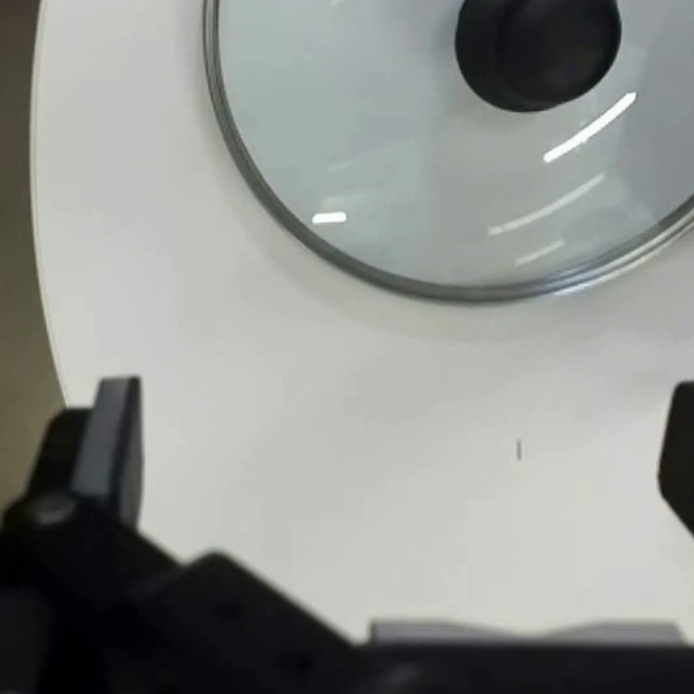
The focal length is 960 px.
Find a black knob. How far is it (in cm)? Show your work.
Pixel: (539, 25)
Opposite edges: (457, 59), (616, 0)
Size in pixels = sqrt((616 - 457)^2 + (59 - 0)^2) = 170 px
Real size ≈ 5.8 cm
Depth = focal length * real size / size in pixels = 960 * 5.8 / 170 = 32.8 cm
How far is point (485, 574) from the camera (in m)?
0.518
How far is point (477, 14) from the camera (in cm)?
34.5
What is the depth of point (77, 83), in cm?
40.2
